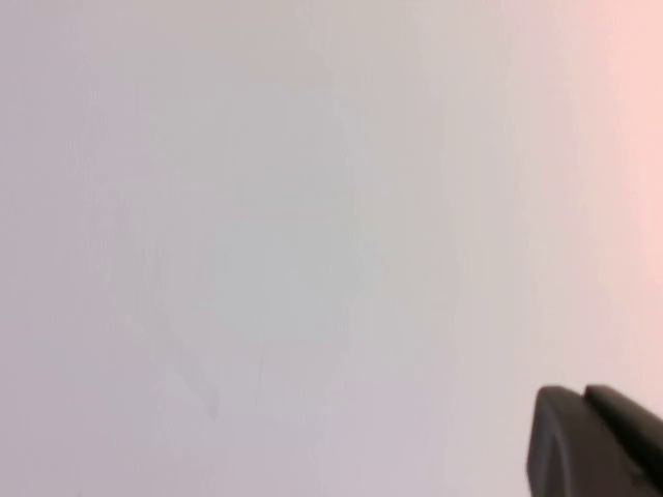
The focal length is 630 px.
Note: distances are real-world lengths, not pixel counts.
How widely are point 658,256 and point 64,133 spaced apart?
499mm

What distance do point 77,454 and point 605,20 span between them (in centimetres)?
55.4

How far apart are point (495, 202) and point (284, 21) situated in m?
0.222

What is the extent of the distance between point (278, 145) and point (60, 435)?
308mm

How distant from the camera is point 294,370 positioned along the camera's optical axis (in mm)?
545

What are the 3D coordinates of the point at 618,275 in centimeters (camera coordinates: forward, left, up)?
(53.2, -24.3, -1.2)

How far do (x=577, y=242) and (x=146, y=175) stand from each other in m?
0.360

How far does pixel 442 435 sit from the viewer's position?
0.551 m

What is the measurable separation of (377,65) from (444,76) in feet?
0.175

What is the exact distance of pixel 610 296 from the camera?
534 millimetres

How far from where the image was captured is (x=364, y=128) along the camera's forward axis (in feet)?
1.654

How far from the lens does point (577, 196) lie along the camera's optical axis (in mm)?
517

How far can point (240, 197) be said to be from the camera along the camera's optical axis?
522 millimetres

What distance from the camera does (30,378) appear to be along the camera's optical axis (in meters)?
0.534

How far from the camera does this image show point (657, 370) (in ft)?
1.791

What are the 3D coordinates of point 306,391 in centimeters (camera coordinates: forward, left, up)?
(54.7, 2.1, -11.3)

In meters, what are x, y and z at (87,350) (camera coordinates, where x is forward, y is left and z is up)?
(0.534, 0.204, -0.075)

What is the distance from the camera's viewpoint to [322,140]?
507mm
